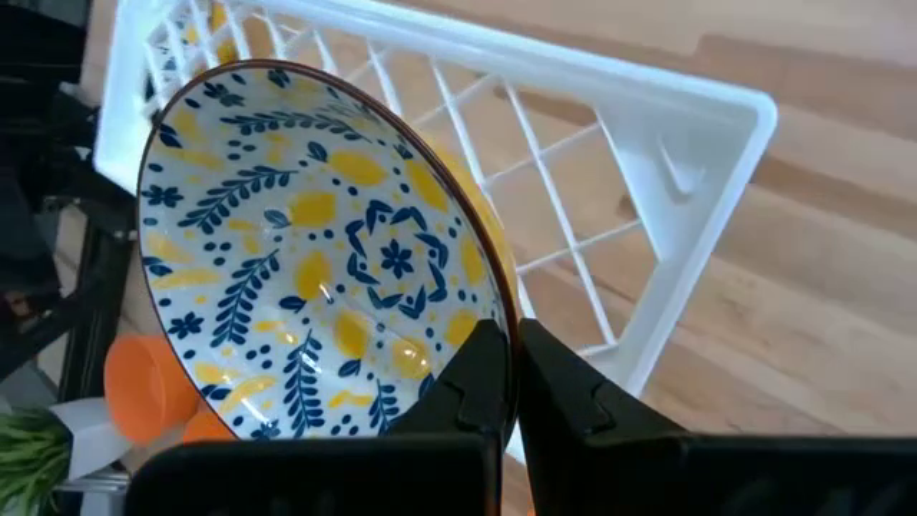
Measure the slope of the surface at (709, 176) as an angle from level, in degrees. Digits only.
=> 28
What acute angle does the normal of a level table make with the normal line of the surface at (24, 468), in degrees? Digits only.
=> 88
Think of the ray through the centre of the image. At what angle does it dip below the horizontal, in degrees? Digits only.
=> 61
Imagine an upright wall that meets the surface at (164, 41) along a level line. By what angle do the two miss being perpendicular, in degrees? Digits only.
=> 4
